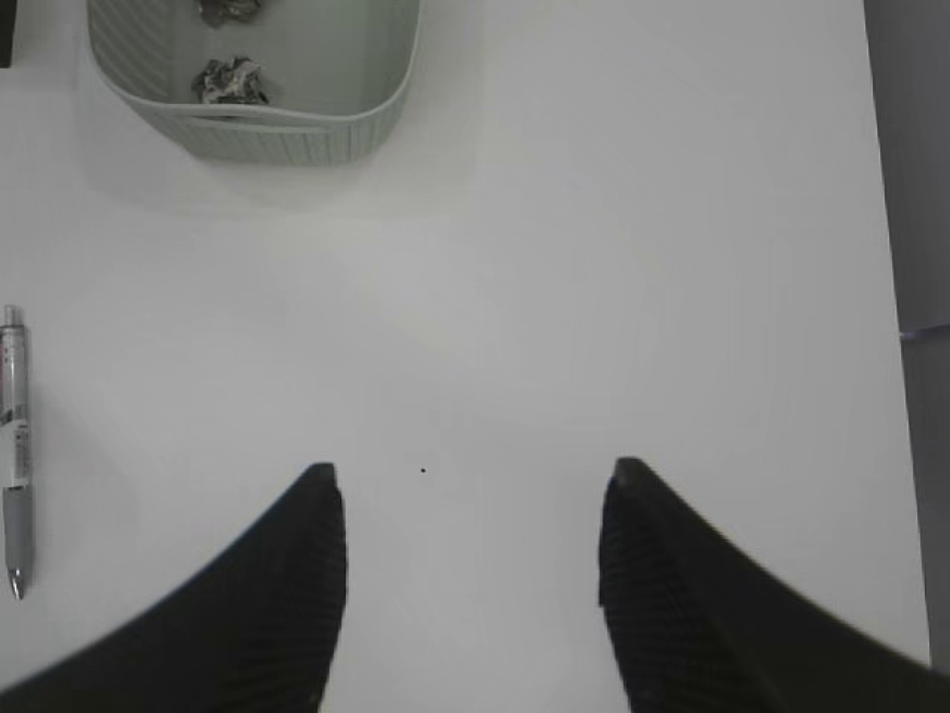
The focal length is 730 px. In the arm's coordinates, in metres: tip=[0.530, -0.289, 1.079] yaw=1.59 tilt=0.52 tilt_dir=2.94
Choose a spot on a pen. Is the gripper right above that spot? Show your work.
Pen: at (15, 389)
Going straight down, the gripper lands at: (397, 414)
Gap right in the image ≈ -0.198 m
Gap up in the image ≈ 0.016 m
Image right, in the arm's axes = (cos(yaw), sin(yaw)) = (cos(1.59), sin(1.59)) = (-0.019, 1.000)
Image up, in the arm's axes = (-sin(yaw), cos(yaw)) = (-1.000, -0.019)
Move = gap right × image right + gap up × image up = -0.198 × (-0.019, 1.000) + 0.016 × (-1.000, -0.019) = (-0.012, -0.198) m
Target = tip + move = (0.530, -0.289) + (-0.012, -0.198) = (0.518, -0.487) m
Distance to move = √((-0.012)² + (-0.198)²) = 0.198 m
Lined up (within 0.02 m)? 0.198 ≥ 0.02, so no
